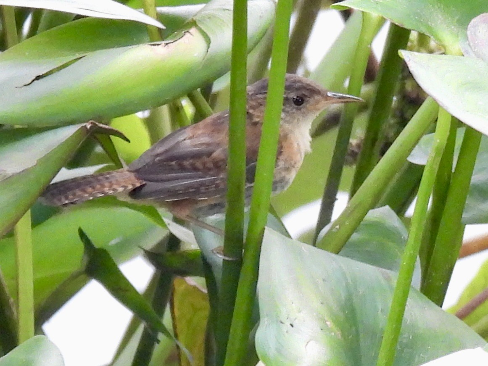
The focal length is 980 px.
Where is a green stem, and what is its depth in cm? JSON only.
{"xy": [347, 120], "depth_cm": 35.4}
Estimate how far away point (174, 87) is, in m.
0.27
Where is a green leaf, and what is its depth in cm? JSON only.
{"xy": [120, 285], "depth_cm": 31.9}
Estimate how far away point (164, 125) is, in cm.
41.2
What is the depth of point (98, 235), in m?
0.40
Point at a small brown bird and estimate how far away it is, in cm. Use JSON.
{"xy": [205, 157], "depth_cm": 40.3}
